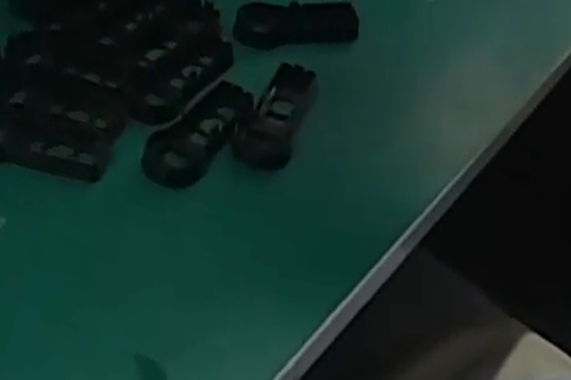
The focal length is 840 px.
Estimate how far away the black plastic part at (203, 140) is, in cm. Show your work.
Edges: (230, 82), (156, 183)
Physical size ≈ 4.9 cm
Size in the image = sqrt((230 - 156)^2 + (183 - 82)^2) = 125 px
Depth = focal length * physical size / size in the image = 840 * 4.9 / 125 = 32.9 cm
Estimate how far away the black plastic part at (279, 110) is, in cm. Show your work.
Edges: (303, 67), (250, 167)
Physical size ≈ 4.5 cm
Size in the image = sqrt((303 - 250)^2 + (167 - 67)^2) = 113 px
Depth = focal length * physical size / size in the image = 840 * 4.5 / 113 = 33.5 cm
